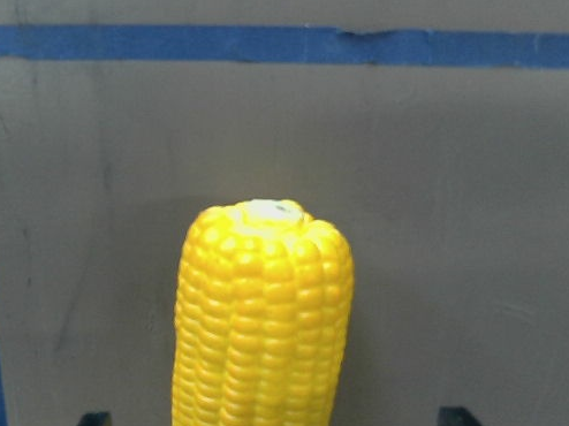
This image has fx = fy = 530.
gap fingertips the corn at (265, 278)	5.6 centimetres
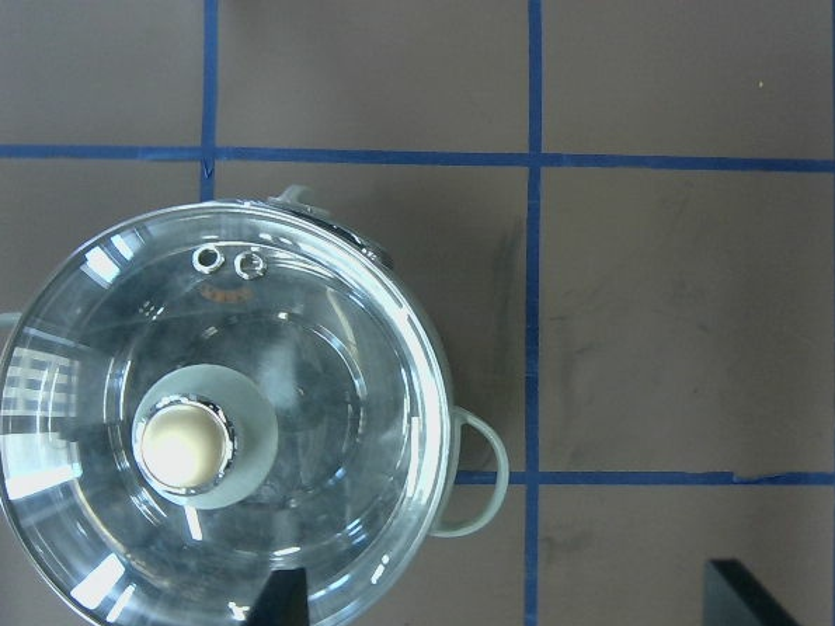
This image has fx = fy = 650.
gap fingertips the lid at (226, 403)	18.2 centimetres
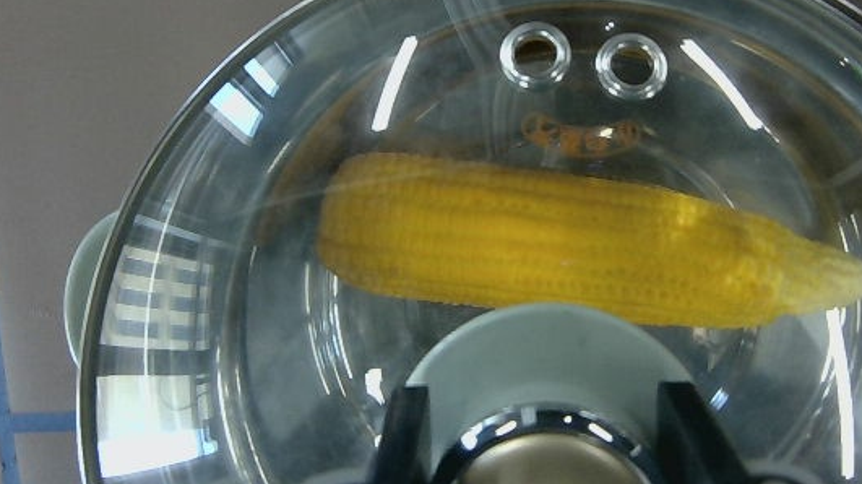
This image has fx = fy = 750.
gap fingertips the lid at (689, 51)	12.0 centimetres
